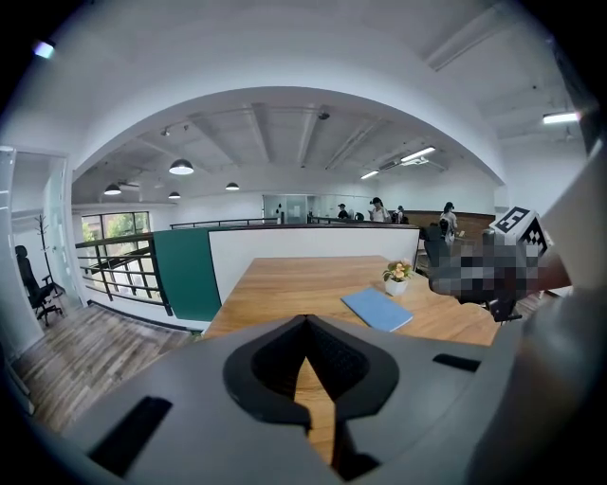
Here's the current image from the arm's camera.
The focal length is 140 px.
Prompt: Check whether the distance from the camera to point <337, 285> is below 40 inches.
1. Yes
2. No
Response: 1. Yes

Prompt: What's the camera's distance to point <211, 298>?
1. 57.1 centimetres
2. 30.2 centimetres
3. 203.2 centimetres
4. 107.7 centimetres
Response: 4. 107.7 centimetres

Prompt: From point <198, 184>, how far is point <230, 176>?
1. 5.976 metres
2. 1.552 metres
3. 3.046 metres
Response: 2. 1.552 metres

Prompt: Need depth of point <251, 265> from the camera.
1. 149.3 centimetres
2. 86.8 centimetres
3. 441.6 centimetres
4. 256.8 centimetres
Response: 2. 86.8 centimetres

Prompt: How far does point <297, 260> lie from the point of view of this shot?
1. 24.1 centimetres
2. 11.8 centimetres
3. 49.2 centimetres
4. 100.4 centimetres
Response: 4. 100.4 centimetres

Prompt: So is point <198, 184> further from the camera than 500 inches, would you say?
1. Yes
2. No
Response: 2. No

